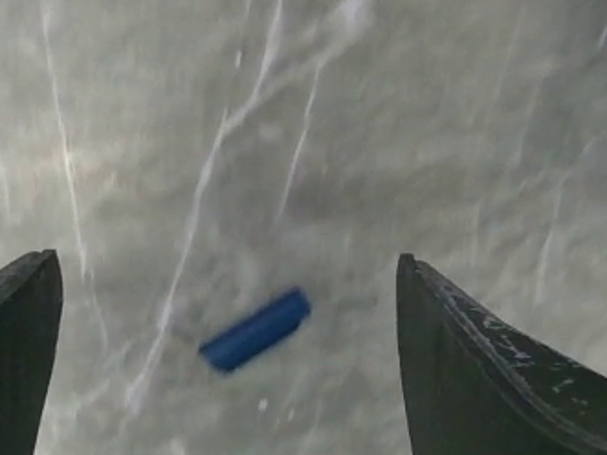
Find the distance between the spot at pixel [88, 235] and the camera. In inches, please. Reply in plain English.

In camera coordinates, the spot at pixel [88, 235] has a depth of 11.0 inches.

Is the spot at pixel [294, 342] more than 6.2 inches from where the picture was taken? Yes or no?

Yes.

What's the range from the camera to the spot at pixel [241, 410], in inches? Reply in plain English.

From where the picture was taken, the spot at pixel [241, 410] is about 11.4 inches away.

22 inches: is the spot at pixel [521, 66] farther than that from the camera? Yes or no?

No.

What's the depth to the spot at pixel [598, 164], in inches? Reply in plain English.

The camera sees the spot at pixel [598, 164] at a depth of 12.3 inches.

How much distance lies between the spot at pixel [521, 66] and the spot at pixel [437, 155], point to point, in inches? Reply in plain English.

From the spot at pixel [521, 66] to the spot at pixel [437, 155] it is 1.9 inches.

